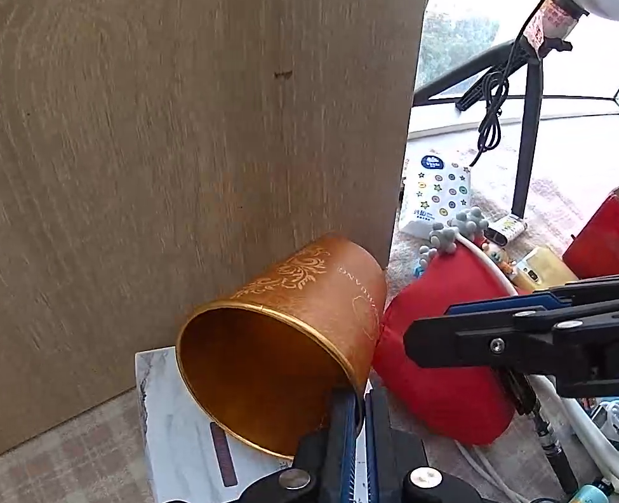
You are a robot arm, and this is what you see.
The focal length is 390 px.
Prompt: Looking at this photo, is the spot at x=83, y=87 or the spot at x=473, y=224 farther from where the picture was taken?
A. the spot at x=473, y=224
B. the spot at x=83, y=87
Response: A

Prompt: Is the spot at x=341, y=101 in excess of 10 centimeters from the lens?
A. No
B. Yes
Response: B

Prompt: What is the direct line distance between the spot at x=89, y=24 and the spot at x=513, y=61?
A. 31.6 centimeters
B. 108.5 centimeters
C. 58.5 centimeters
D. 17.0 centimeters
Response: A

Prompt: Say how far the spot at x=341, y=101 is from the spot at x=83, y=87.
A. 6.4 centimeters
B. 3.5 centimeters
C. 11.9 centimeters
Response: C

Prompt: Identify the one closer to the camera: the spot at x=256, y=153 or the spot at x=513, y=61.
A. the spot at x=256, y=153
B. the spot at x=513, y=61
Response: A

Prompt: Order the spot at x=89, y=24 and the spot at x=70, y=364 by distance to the camera: which is closest?
A. the spot at x=89, y=24
B. the spot at x=70, y=364
Response: A

